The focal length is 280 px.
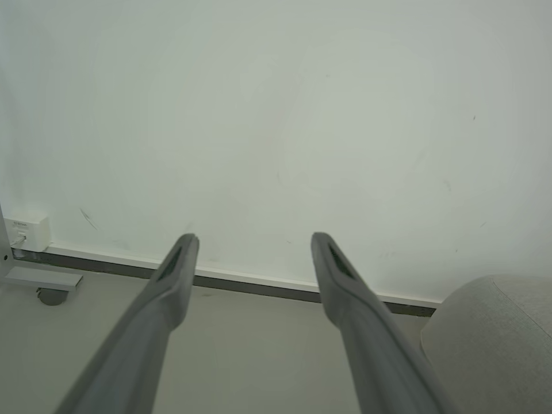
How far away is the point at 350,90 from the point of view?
61.7 centimetres

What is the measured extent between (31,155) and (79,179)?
4.65 inches

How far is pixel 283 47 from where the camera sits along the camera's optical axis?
569 millimetres

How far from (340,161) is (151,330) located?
657mm

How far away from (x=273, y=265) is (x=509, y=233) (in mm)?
661

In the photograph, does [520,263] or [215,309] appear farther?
[520,263]

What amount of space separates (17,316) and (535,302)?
105.5cm

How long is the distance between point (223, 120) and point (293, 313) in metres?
0.56

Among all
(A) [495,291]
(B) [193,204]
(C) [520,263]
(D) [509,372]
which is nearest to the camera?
(D) [509,372]

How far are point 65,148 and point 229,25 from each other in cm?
45.4

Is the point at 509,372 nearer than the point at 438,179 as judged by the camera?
Yes

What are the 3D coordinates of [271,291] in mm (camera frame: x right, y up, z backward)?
(-12, -251, -831)

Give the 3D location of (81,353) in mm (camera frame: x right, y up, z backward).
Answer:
(-412, -312, -538)

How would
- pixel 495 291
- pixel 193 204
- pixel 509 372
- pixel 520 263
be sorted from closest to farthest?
pixel 509 372
pixel 495 291
pixel 193 204
pixel 520 263

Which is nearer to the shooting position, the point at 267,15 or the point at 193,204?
the point at 267,15

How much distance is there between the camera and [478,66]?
24.38 inches

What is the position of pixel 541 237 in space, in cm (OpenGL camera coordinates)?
(75.3, -8.8, -83.4)

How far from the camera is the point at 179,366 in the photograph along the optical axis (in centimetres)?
57.5

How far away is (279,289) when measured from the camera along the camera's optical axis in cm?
82.9

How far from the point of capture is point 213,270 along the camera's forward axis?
78.3 cm

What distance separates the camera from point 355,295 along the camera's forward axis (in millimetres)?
79

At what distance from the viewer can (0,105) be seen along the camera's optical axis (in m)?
0.55

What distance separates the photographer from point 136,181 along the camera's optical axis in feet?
2.15
